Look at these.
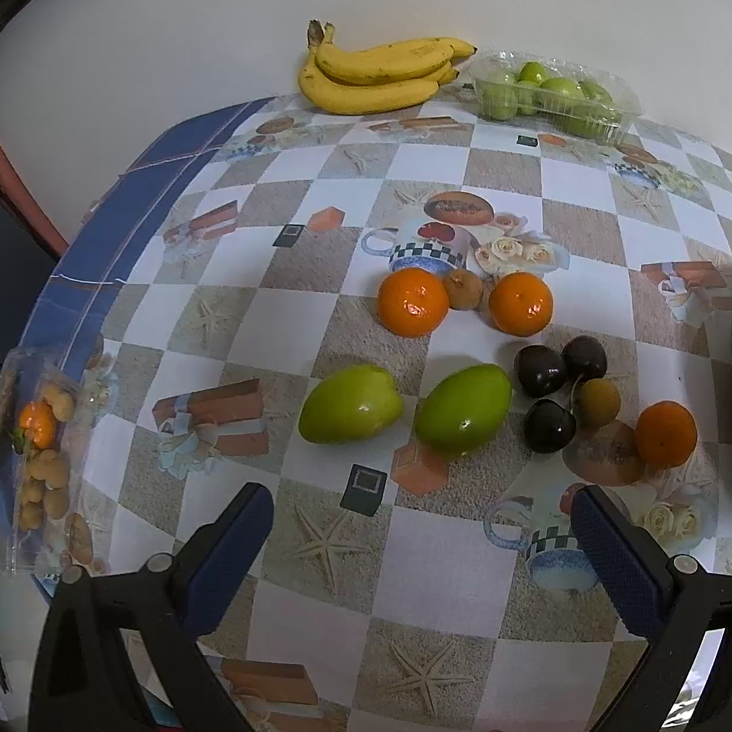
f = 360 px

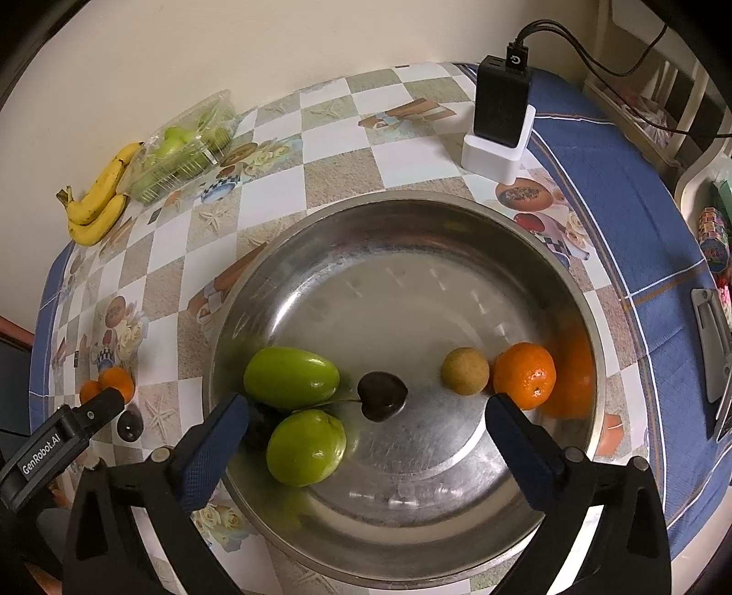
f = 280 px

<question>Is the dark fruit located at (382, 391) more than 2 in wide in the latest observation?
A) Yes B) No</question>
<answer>B</answer>
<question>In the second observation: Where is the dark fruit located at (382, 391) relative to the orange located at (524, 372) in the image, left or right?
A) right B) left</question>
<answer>B</answer>
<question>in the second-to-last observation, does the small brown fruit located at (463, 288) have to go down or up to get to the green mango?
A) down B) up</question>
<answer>A</answer>
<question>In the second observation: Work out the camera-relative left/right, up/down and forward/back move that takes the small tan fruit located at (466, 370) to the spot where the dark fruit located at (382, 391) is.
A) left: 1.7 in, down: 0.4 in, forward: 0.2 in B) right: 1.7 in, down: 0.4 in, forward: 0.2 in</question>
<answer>A</answer>
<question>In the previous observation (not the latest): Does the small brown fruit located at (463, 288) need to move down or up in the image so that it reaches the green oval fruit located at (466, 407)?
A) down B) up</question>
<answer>A</answer>
